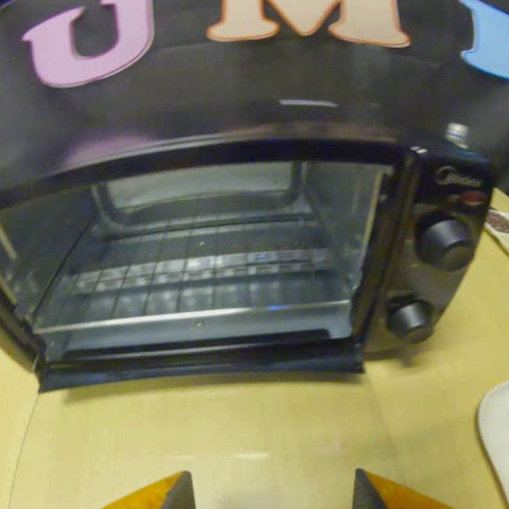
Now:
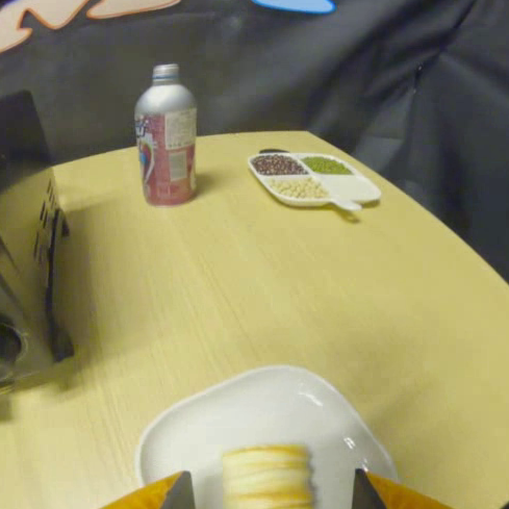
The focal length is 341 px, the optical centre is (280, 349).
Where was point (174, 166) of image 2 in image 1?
hidden
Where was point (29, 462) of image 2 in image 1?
[378, 419]
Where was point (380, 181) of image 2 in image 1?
out of view
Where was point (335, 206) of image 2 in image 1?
out of view
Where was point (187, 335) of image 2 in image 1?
[488, 344]
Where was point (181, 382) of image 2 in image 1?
[490, 375]
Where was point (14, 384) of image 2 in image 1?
[360, 355]
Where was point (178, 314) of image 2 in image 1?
[479, 329]
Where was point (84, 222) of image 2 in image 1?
hidden
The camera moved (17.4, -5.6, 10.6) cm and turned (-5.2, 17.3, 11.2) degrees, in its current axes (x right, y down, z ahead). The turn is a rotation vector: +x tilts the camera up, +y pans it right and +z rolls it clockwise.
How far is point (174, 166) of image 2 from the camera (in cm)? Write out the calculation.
In image 1: hidden, so can't triangulate
Depth by eye ≈ 30.2 cm
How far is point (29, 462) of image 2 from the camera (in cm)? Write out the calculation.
In image 1: (378, 419)
Lens distortion: too large to triangulate
Depth by eye ≈ 17.1 cm
